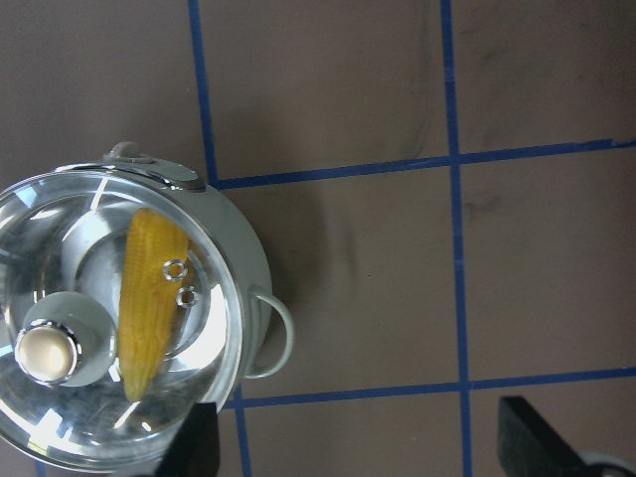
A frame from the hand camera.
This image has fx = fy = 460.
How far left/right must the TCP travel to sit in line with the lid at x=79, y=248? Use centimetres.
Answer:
23.7 centimetres left
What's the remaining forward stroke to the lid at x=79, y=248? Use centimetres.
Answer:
27.2 centimetres
